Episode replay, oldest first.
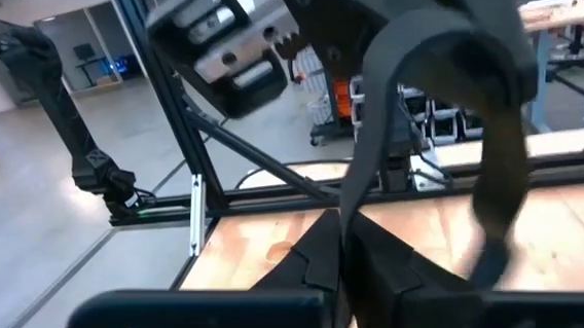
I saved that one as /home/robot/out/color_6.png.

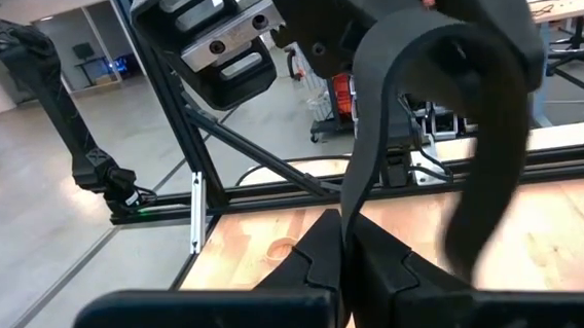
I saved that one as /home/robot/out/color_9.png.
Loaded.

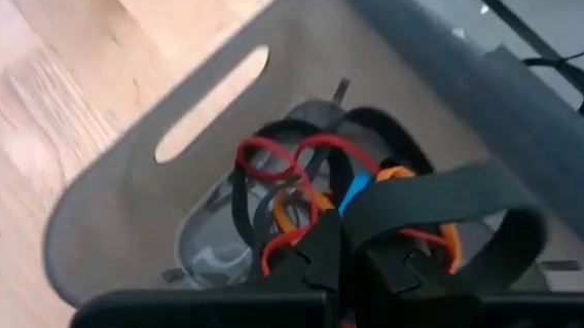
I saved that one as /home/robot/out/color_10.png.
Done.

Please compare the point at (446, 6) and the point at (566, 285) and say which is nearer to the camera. The point at (566, 285).
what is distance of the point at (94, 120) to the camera 0.18 metres.
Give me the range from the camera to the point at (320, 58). 0.20 metres.
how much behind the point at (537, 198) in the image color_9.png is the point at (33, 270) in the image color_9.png 1.85 metres.
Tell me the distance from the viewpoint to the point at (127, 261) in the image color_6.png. 2.18 metres.
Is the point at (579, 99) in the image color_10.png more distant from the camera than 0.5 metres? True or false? True.
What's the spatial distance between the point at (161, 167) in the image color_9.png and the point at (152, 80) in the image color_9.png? 2.76 metres.
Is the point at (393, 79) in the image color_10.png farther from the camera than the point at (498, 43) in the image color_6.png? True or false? True.
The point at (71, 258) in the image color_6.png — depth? 2.35 metres.
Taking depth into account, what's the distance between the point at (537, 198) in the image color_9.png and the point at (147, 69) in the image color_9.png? 0.66 metres.
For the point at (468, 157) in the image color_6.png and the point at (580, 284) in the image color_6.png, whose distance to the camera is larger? The point at (468, 157) in the image color_6.png.
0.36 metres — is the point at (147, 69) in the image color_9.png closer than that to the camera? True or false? False.
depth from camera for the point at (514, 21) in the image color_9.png 0.07 metres.
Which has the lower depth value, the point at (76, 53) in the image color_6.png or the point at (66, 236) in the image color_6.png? The point at (66, 236) in the image color_6.png.
